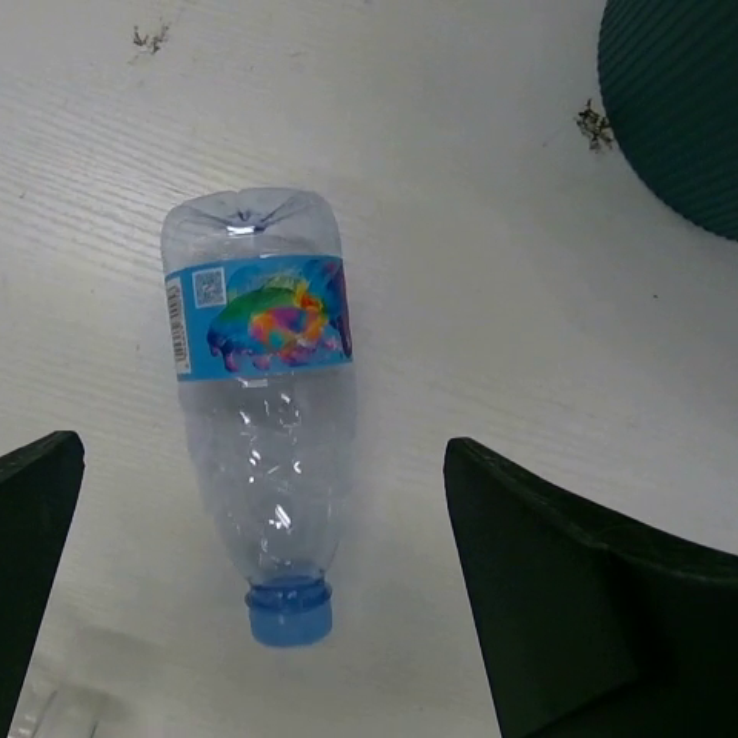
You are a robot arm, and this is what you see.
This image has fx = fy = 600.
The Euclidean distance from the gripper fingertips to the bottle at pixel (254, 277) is six centimetres.
